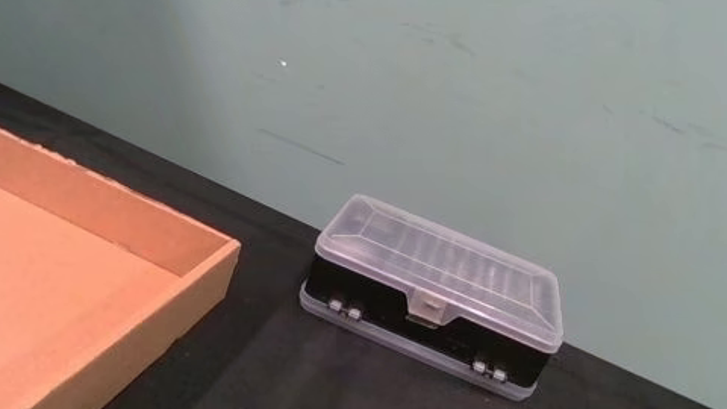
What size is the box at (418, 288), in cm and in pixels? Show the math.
Real size ≈ 15.0 cm
Edge pixels: (317, 245), (558, 347)
Size in pixels = √((558 − 317)² + (347 − 245)²) = 262 px
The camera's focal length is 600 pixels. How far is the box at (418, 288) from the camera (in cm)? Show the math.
Depth = focal length × real size / size in pixels = 600 × 15.0 / 262 = 34.4 cm
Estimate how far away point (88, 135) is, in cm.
47.5
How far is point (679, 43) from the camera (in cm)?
56.5
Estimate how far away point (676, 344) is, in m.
0.666
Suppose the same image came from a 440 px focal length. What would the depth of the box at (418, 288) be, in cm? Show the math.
Depth = focal length × real size / size in pixels = 440 × 15.0 / 262 = 25.2 cm
